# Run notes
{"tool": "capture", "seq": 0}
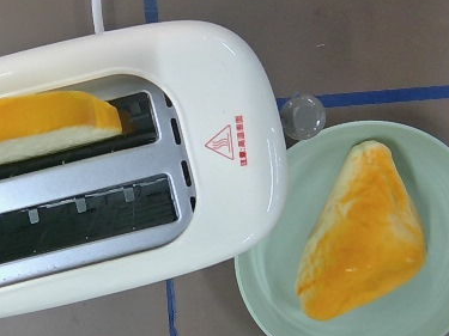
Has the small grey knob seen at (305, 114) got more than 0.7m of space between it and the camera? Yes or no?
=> no
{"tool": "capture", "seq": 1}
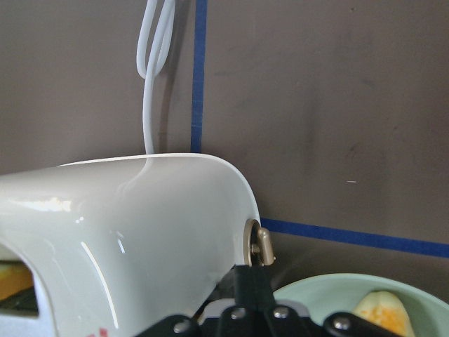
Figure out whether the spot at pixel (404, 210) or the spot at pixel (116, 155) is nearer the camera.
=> the spot at pixel (404, 210)
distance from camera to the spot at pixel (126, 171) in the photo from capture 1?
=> approx. 0.201m
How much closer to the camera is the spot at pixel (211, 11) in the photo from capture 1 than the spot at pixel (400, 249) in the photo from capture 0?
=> 0.149m
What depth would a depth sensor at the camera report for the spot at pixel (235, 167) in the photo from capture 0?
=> approx. 0.276m
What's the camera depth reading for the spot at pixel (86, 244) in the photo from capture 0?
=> approx. 0.279m
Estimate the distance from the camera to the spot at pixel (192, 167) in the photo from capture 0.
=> approx. 0.275m
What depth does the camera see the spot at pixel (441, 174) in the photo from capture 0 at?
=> approx. 0.447m
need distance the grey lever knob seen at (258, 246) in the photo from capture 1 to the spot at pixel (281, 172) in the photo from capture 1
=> approx. 0.066m
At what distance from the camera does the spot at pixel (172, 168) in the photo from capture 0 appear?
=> approx. 0.278m
